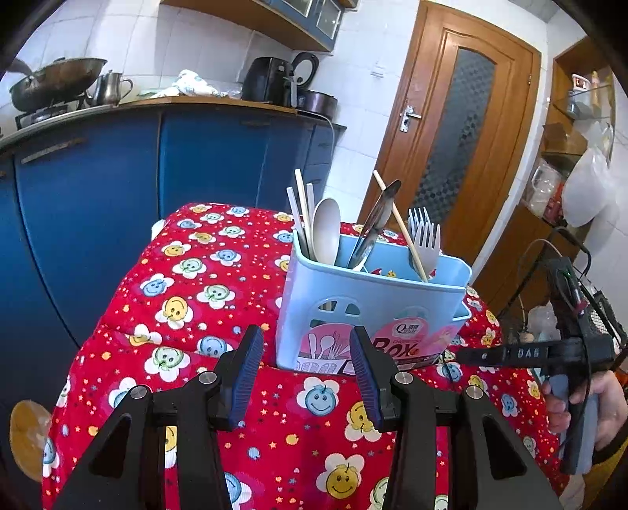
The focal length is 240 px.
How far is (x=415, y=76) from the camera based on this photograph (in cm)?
100.0

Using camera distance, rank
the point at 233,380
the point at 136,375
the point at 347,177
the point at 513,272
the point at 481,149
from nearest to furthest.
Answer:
the point at 233,380, the point at 136,375, the point at 513,272, the point at 481,149, the point at 347,177

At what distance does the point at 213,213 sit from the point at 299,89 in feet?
3.94

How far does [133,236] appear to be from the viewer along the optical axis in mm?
519

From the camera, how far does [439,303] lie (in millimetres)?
177

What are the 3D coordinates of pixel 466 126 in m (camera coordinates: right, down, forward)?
(0.933, -0.843, 1.019)

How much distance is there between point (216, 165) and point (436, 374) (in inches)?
30.35

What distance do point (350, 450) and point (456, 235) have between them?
155.8 cm

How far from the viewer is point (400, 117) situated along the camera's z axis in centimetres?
117.9

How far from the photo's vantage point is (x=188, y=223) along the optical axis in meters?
0.35

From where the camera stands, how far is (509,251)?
1.00 m

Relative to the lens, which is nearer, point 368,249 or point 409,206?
point 368,249

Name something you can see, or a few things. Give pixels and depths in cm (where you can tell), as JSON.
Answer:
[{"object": "red smiley-flower cloth", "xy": [196, 282], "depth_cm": 25.8}, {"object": "black appliance", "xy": [271, 80], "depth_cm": 88.5}, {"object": "light blue utensil box", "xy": [373, 310], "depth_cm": 17.2}, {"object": "wire rack", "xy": [601, 314]}, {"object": "wok", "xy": [55, 82]}, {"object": "wooden door", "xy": [459, 129], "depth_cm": 105.2}]

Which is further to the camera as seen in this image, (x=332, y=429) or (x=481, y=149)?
(x=481, y=149)

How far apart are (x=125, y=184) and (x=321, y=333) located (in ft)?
1.86

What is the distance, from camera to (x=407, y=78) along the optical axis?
1.03m

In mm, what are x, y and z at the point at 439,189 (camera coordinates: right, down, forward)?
(805, -489, 1284)

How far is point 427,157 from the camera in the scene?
1.22 metres
